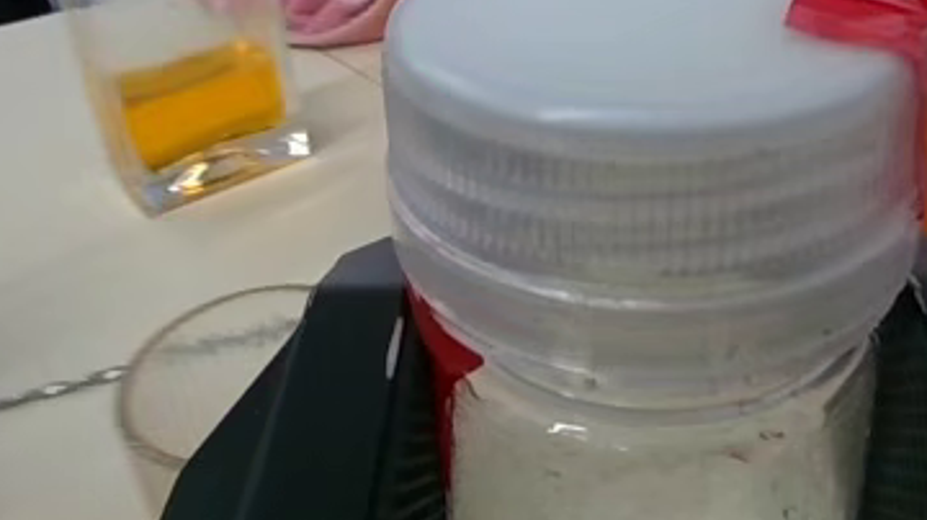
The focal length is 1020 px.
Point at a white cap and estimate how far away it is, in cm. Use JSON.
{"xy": [639, 91], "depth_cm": 5.8}
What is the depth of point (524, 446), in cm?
6.9
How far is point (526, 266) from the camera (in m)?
0.061
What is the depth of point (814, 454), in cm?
7.1
